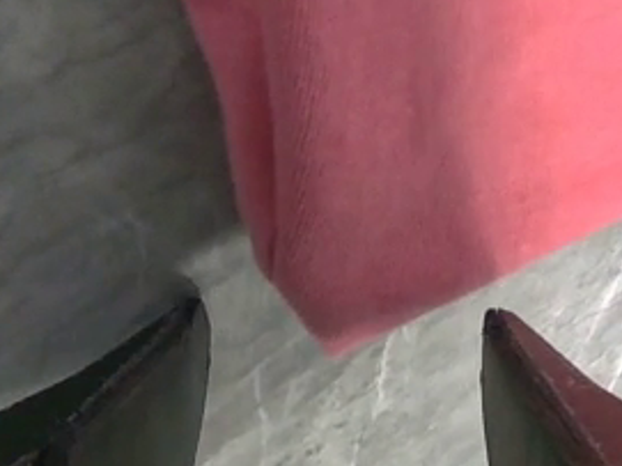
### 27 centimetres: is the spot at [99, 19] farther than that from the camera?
nope

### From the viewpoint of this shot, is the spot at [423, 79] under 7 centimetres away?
nope

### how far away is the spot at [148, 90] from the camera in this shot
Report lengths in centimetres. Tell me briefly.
From where the picture was taken, the spot at [148, 90] is about 12.1 centimetres away.

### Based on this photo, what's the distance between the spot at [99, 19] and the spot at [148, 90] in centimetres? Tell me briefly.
A string stretched from the spot at [99, 19] to the spot at [148, 90] would measure 1.3 centimetres.

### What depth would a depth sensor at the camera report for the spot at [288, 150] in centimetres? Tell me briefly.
The spot at [288, 150] is at a depth of 11.5 centimetres.

